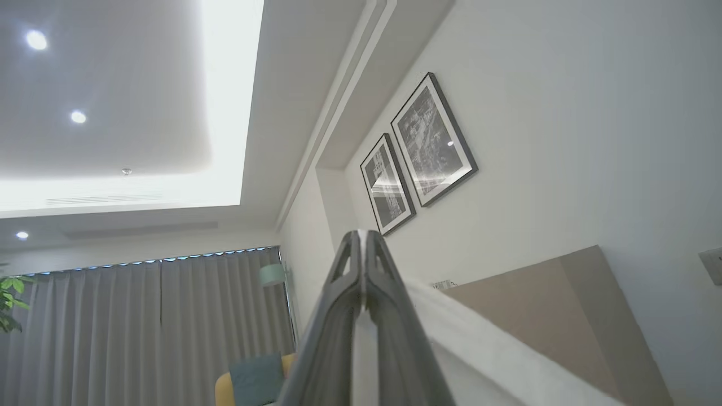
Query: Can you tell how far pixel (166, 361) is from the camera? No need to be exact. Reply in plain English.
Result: Roughly 2.9 m.
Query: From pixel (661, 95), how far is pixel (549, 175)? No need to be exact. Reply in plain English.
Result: My estimate is 0.4 m.
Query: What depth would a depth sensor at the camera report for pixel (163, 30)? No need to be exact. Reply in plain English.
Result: 1.5 m from the camera.
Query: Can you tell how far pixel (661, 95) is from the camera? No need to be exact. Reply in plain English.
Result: 0.7 m from the camera.
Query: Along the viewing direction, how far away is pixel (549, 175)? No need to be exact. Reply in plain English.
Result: Somewhere near 1.0 m.
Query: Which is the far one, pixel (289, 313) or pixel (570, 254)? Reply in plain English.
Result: My answer is pixel (289, 313).
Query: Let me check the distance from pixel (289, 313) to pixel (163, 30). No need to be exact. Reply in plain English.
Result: About 3.2 m.
